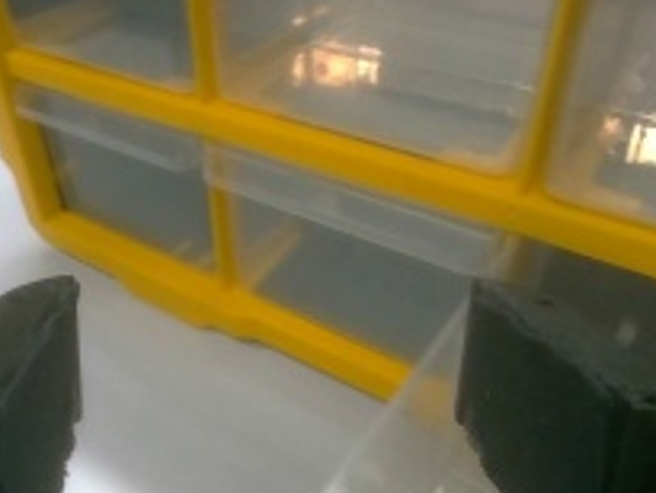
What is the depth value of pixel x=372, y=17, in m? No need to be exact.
Approx. 0.22 m

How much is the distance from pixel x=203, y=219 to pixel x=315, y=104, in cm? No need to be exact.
Approx. 9 cm

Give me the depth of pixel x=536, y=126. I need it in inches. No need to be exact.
Approx. 8 in

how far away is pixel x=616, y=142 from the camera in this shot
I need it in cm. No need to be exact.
Approx. 20 cm

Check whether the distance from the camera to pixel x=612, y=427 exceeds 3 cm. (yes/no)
Yes

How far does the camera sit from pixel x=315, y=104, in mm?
Approx. 248 mm

